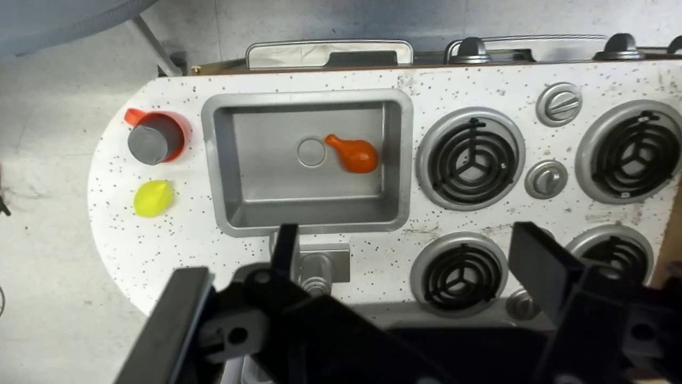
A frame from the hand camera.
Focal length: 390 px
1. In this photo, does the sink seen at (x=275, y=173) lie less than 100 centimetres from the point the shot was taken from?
yes
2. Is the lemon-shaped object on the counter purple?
No, the lemon-shaped object is yellow.
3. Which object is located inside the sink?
An orange drumstick-shaped object
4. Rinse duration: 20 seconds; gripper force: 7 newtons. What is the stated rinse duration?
The stated rinse duration is 20 seconds.
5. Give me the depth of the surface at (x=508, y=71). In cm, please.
43.9 centimetres
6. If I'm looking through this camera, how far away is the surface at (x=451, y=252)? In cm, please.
49.8 centimetres
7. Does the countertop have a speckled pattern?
Yes, the countertop is white with dark speckles.
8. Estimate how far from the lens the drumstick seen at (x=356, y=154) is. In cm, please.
51.2 centimetres
